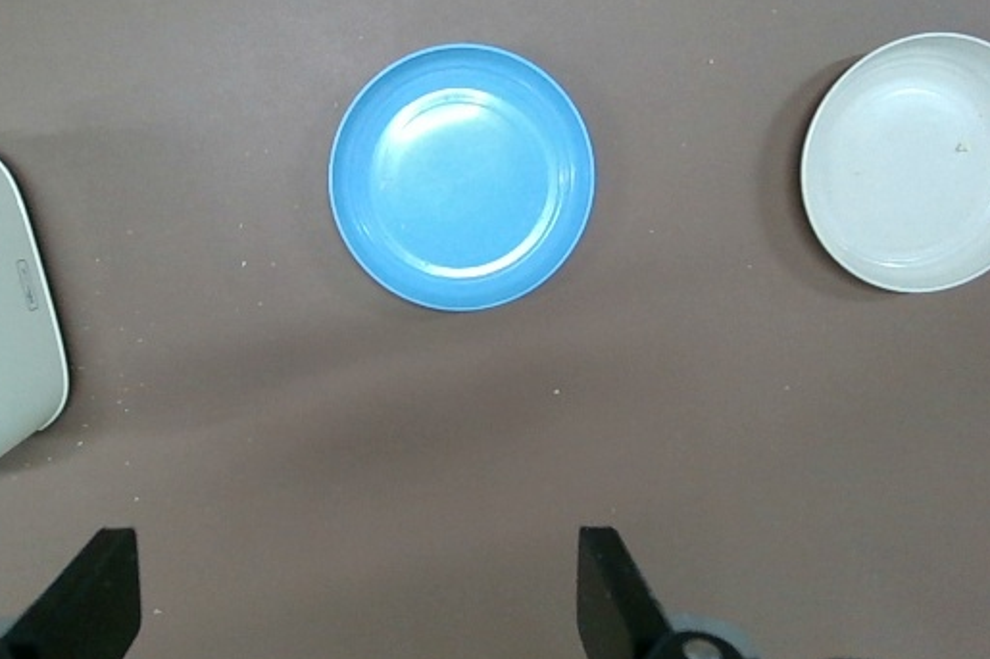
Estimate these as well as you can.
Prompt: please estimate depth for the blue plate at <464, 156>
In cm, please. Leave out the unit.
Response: 56.7

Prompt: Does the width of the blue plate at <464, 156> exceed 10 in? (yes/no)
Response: no

